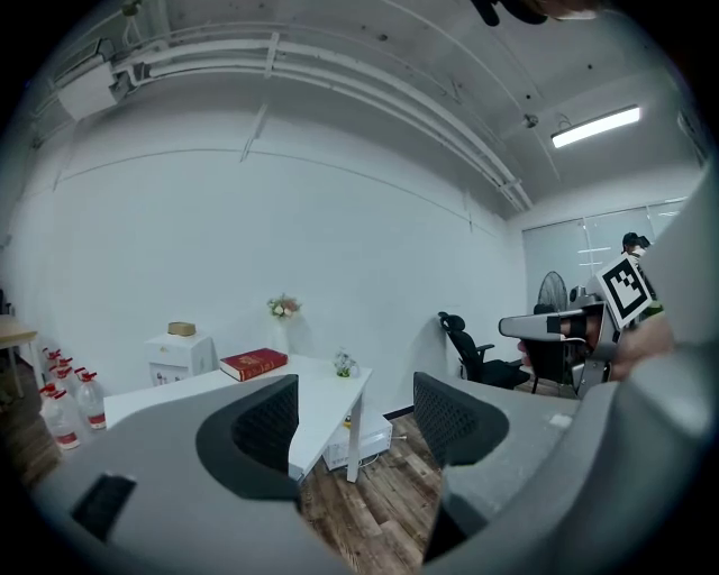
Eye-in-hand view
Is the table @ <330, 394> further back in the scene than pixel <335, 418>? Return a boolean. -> True
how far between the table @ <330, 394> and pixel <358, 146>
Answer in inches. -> 75 in
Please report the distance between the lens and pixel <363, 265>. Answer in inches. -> 51 in
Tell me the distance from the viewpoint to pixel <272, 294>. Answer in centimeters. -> 103 cm
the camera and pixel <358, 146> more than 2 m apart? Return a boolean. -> False
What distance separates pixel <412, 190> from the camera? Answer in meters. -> 1.56 m
